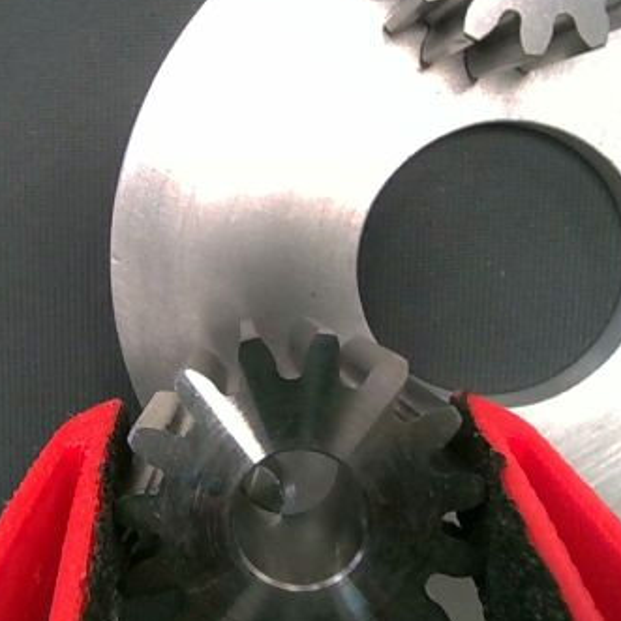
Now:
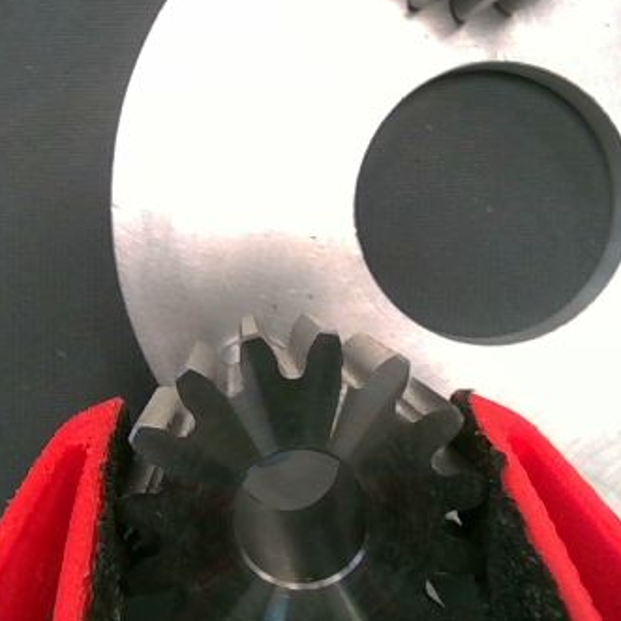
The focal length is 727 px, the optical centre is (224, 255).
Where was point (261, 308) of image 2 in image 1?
hidden
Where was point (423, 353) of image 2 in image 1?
hidden
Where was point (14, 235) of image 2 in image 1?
[16, 278]
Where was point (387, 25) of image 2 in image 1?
[399, 78]
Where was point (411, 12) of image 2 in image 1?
[425, 66]
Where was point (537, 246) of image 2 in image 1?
[545, 306]
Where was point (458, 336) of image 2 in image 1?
hidden
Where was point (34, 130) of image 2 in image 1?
[37, 174]
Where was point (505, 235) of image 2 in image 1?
[512, 294]
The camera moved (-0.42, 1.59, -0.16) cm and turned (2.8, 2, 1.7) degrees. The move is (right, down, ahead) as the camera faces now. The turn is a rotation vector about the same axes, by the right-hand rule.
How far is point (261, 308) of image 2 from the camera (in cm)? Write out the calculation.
In image 1: hidden, so can't triangulate
Depth ≈ 13.0 cm
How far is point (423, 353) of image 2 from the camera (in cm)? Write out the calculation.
In image 1: hidden, so can't triangulate
Depth ≈ 13.1 cm
